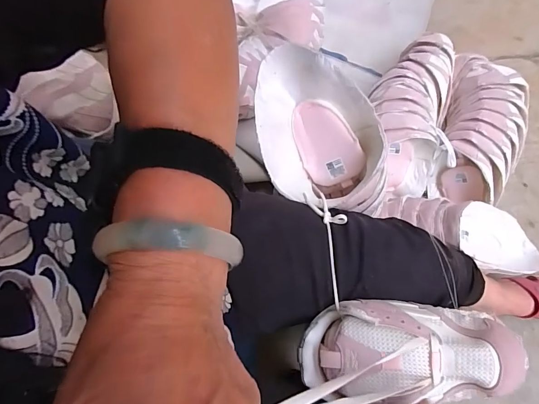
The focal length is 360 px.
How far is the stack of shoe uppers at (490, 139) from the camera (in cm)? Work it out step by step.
Edge pixels: (516, 71), (490, 204)
Physical size ≈ 29.2 cm
Size in the image = √((516 − 490)² + (204 − 71)²) = 136 px
Depth = focal length × physical size / size in the image = 360 × 29.2 / 136 = 77.3 cm
